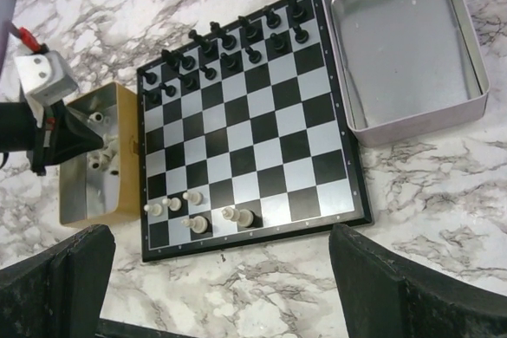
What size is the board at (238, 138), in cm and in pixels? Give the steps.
Physical size ≈ 23.3 cm
Endpoints: (223, 48), (257, 241)
Apparent size = √((257 - 223)² + (241 - 48)²) = 196 px
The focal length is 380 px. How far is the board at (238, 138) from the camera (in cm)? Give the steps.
Distance from the camera = focal length × physical size / apparent size = 380 × 23.3 / 196 = 45.2 cm
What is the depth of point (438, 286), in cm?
8.2
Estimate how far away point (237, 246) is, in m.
0.413
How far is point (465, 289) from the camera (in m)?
0.082
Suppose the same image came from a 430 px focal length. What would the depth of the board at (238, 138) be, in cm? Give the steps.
Distance from the camera = focal length × physical size / apparent size = 430 × 23.3 / 196 = 51.1 cm
